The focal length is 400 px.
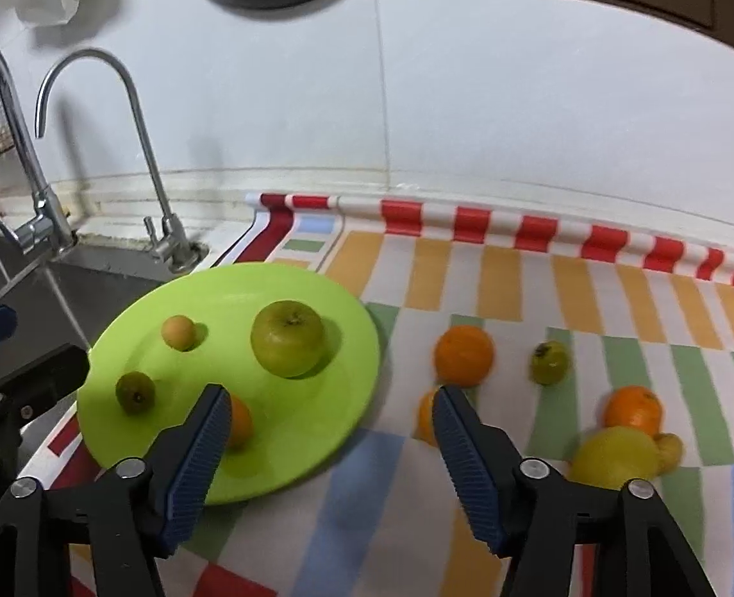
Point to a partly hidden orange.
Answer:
[425, 415]

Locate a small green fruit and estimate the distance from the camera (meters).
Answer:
(136, 392), 0.219 meters

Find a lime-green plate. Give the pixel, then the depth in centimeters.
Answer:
[358, 354], 25.6 centimeters

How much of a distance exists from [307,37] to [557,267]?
32.3cm

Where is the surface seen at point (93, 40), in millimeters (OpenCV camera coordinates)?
(-355, -342, 344)

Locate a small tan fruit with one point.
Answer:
(179, 333)

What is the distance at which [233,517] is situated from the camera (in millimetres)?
182

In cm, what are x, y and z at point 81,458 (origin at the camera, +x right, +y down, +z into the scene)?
(-19.2, 11.4, 20.2)

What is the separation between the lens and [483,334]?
0.794 ft

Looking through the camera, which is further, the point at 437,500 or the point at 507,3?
the point at 507,3

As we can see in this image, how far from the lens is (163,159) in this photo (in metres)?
0.447

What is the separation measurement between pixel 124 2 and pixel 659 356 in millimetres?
659

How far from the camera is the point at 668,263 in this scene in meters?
0.324

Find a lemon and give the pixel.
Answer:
(615, 457)

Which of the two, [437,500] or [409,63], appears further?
[409,63]

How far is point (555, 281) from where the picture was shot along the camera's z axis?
33.2 cm

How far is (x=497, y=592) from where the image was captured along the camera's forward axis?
0.483 ft

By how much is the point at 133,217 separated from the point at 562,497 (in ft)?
1.957

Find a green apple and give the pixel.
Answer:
(288, 337)

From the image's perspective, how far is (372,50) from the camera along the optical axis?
1.019 ft

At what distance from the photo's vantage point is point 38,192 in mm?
413

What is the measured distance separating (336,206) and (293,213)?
5.8cm

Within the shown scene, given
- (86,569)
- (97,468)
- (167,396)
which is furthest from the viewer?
(167,396)
